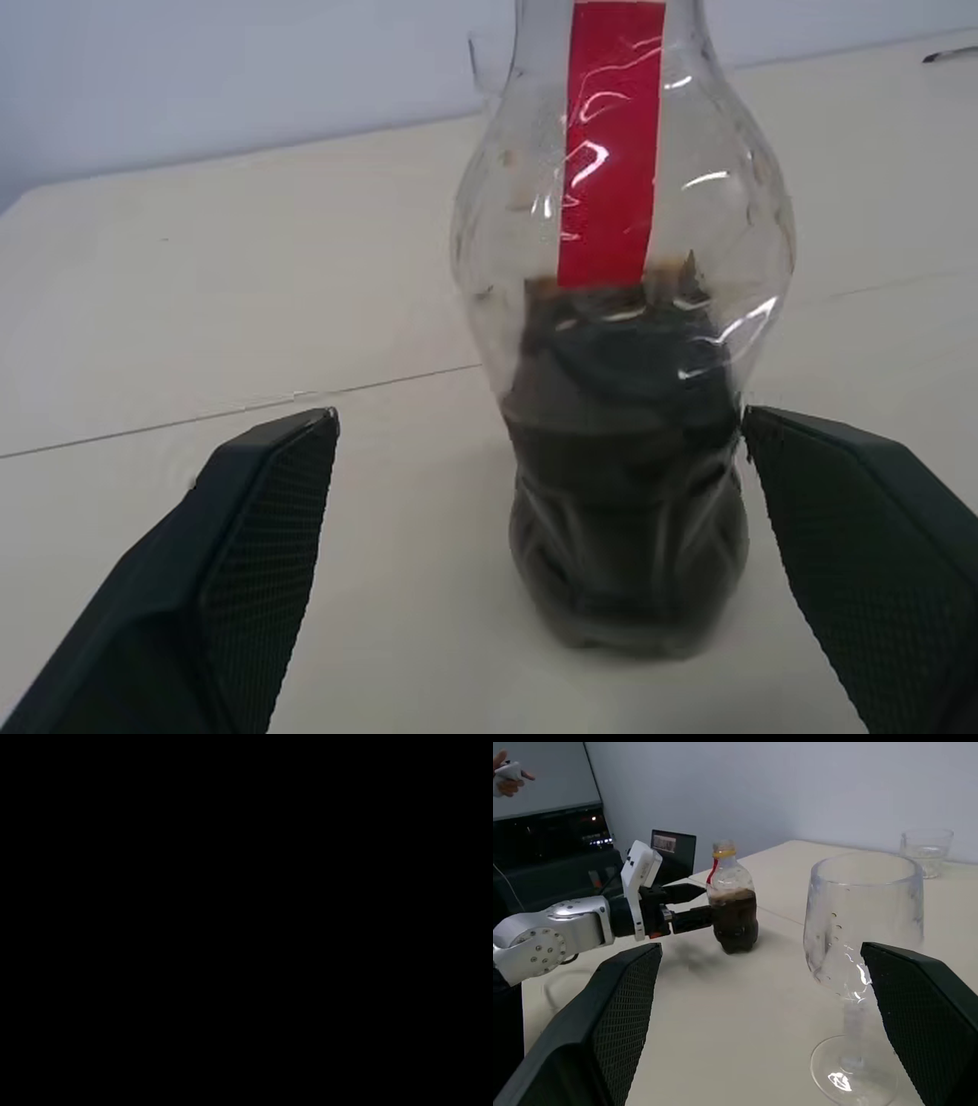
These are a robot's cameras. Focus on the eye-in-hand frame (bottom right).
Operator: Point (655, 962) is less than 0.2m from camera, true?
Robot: Yep.
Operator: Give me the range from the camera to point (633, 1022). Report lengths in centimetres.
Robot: 7.5cm.
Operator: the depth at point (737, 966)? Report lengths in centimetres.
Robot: 39.1cm.
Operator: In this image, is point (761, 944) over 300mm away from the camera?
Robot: Yep.
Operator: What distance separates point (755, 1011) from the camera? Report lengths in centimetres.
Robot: 31.7cm.
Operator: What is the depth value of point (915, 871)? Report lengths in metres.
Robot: 0.163m.
